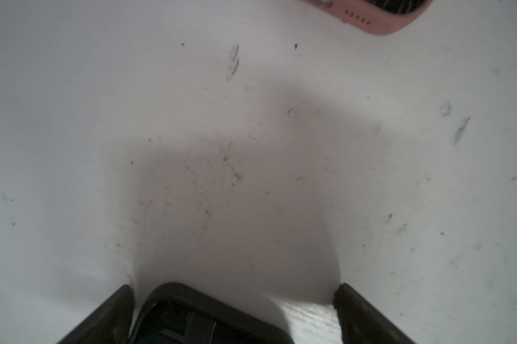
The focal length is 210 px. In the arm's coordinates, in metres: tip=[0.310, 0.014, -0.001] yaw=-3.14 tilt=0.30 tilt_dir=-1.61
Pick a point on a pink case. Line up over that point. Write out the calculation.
Pink case: pixel (360, 13)
Going straight down, the gripper lands at: (232, 296)
Offset right in the image ≈ 0.042 m
Offset up in the image ≈ 0.104 m
Image right, in the arm's axes = (cos(yaw), sin(yaw)) = (cos(-3.14), sin(-3.14)) = (-1.000, -0.002)
Image up, in the arm's axes = (-sin(yaw), cos(yaw)) = (0.002, -1.000)
Move = offset right × image right + offset up × image up = 0.042 × (-1.000, -0.002) + 0.104 × (0.002, -1.000) = (-0.042, -0.104) m
Target = tip + move = (0.310, 0.014) + (-0.042, -0.104) = (0.268, -0.090) m
Length of the move = √((-0.042)² + (-0.104)²) = 0.112 m
Lined up already (within 0.02 m)? 0.112 ≥ 0.02, so no
